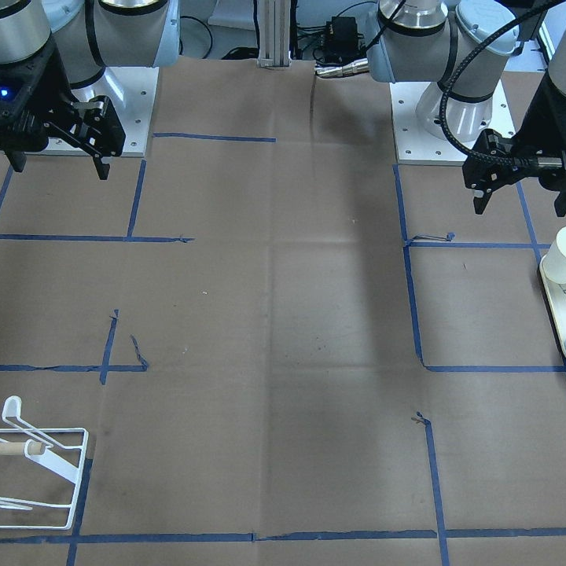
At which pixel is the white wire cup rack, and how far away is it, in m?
(9, 492), 0.747 m
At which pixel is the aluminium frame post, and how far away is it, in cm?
(273, 16), 109.0 cm
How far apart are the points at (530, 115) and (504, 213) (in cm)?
55.1
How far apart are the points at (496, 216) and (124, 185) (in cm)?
69.9
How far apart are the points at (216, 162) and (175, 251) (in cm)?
21.1
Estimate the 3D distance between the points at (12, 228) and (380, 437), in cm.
72.0
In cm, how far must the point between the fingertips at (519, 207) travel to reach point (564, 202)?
4.7
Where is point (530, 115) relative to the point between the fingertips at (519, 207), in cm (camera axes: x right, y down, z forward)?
-3.1, -6.9, -10.9
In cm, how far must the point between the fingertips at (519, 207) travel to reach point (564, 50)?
20.2
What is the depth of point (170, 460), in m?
0.777
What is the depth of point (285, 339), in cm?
87.7
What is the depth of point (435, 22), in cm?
89.9
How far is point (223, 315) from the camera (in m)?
0.897
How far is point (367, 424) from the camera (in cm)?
82.0
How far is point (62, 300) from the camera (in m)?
0.896
